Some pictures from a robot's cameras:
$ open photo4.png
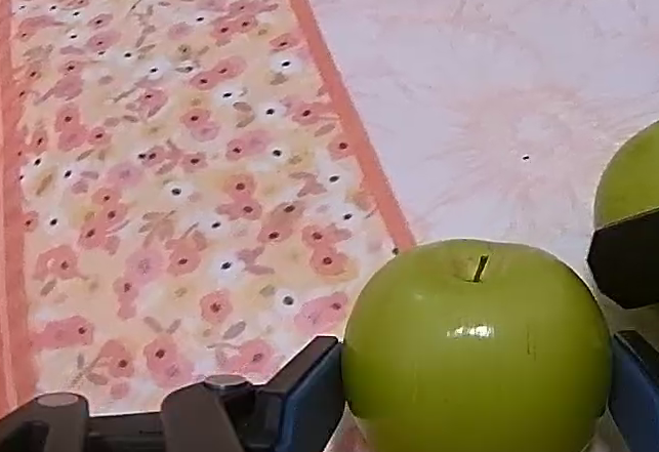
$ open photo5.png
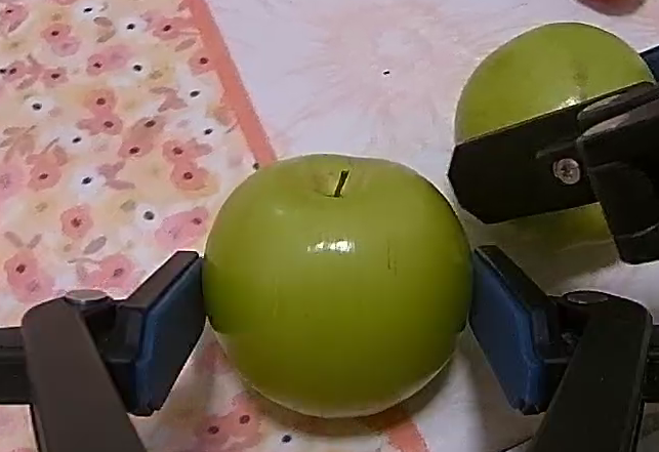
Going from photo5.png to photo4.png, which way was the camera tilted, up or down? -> Up
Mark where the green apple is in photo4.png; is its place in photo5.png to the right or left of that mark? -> Left
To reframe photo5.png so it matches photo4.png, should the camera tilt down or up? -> Up
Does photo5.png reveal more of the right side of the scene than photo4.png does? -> Yes
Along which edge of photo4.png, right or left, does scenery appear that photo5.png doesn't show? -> Left
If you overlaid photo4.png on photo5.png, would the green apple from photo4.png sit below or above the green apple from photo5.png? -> Below
